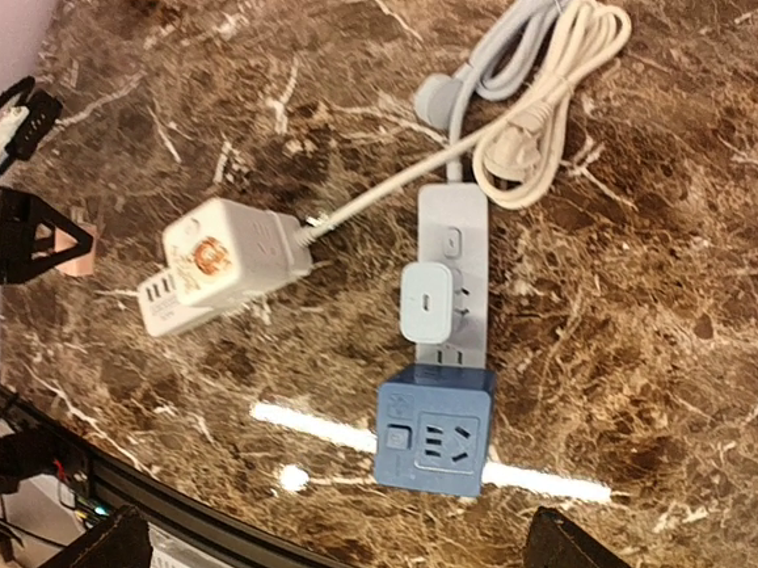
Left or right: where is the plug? Left
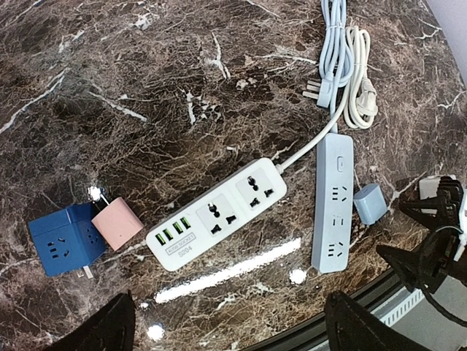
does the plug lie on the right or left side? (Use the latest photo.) Right
